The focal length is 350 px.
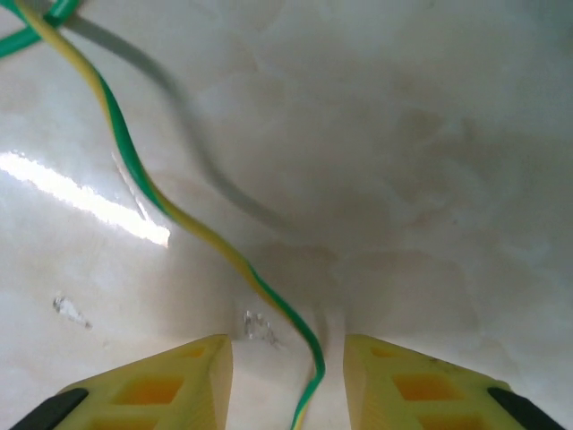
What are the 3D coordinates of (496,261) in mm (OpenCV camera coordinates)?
(55, 11, 92)

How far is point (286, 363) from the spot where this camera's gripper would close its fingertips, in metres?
0.012

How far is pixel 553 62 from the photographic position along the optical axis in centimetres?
7.4

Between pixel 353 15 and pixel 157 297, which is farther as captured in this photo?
pixel 157 297

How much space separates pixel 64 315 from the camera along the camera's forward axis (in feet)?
0.314

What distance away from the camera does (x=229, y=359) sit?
0.297ft

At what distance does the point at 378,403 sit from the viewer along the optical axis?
61mm

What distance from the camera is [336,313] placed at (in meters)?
0.097

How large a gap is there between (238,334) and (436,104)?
0.077m

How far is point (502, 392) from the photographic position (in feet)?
0.204

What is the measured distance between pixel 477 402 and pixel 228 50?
81mm

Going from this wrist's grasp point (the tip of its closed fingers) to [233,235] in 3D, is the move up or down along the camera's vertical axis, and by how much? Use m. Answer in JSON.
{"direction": "up", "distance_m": 0.031}

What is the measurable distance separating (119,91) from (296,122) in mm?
39

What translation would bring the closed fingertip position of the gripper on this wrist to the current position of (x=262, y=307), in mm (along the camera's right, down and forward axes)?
(-7, -11, 3)

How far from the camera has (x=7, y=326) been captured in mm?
97

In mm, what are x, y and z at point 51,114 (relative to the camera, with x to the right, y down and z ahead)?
(-52, -23, 76)

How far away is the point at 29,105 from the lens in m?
0.076

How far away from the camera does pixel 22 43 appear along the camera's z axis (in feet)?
0.232

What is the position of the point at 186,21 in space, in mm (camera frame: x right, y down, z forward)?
(-20, -40, 70)

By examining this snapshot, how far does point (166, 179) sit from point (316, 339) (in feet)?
0.195

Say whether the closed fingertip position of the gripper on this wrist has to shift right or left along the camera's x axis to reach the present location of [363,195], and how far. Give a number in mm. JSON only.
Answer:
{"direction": "right", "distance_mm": 18}

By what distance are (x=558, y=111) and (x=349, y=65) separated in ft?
0.159

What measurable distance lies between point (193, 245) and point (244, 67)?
0.143ft

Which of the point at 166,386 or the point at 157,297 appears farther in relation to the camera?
the point at 157,297
